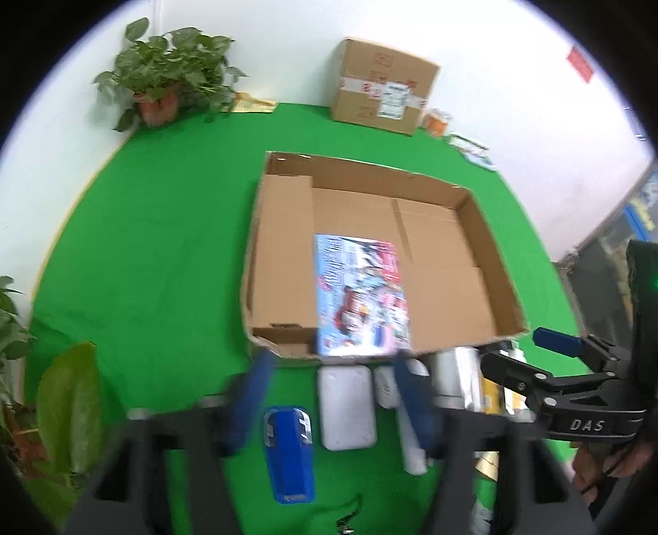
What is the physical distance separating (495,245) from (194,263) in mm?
530

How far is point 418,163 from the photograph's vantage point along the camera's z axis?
62.8 centimetres

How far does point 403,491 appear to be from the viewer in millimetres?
243

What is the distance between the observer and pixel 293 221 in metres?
0.347

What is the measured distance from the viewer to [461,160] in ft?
2.361

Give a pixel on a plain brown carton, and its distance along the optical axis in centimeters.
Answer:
[283, 250], 31.9 centimeters

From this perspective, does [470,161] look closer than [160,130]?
No

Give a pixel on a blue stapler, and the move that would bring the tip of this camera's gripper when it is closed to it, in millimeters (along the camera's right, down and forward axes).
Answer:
(290, 448), offset (-40, 143, 97)

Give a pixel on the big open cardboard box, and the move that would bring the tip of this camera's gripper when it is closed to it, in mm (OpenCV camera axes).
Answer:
[485, 231], offset (313, -137, 298)

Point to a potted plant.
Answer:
(164, 82)

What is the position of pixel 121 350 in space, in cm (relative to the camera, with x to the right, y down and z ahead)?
(-30.1, 9.9, 26.8)

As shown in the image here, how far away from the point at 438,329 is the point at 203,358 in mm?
344

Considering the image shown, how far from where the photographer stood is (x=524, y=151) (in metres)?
0.801

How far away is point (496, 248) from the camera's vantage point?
399 millimetres

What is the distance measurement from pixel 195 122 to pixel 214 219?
0.460 m

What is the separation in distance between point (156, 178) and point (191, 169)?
8.8cm

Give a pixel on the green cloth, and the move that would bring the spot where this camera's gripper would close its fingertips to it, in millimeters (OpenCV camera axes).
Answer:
[164,231], offset (-293, -127, 249)

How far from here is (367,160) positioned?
22.80 inches

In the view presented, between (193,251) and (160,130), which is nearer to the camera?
(193,251)

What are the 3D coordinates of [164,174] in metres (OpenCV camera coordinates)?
(-0.375, -0.247, 0.453)

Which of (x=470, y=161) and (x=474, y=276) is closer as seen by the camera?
(x=474, y=276)

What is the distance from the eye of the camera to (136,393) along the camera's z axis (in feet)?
0.809

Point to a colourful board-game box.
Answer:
(362,304)
